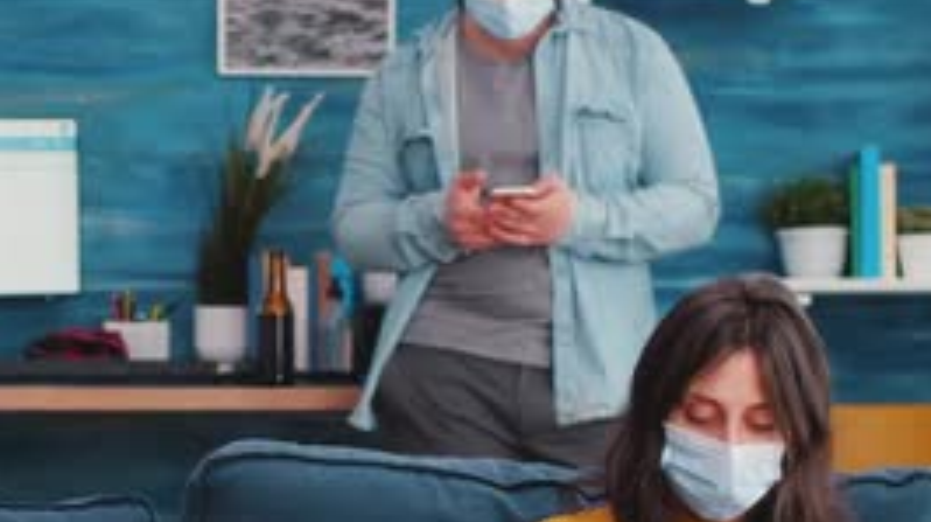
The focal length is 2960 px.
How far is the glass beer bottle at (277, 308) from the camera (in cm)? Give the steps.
Edge pixels: (276, 249), (275, 383)
Actual size ≈ 25.9 cm
Size in pixels = √((276 - 275)² + (383 - 249)²) = 134 px
Depth = focal length · actual size / size in pixels = 2960 · 25.9 / 134 = 572.1 cm
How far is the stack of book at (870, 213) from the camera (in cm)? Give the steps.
Edge pixels: (873, 146), (874, 279)
Actual size ≈ 26.7 cm
Size in pixels = √((874 - 873)² + (279 - 146)²) = 133 px
Depth = focal length · actual size / size in pixels = 2960 · 26.7 / 133 = 594.2 cm
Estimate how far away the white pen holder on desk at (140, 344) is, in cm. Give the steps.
Edge pixels: (103, 327), (171, 327)
Actual size ≈ 14.1 cm
Size in pixels = 171 - 103 = 68 px
Depth = focal length · actual size / size in pixels = 2960 · 14.1 / 68 = 613.8 cm
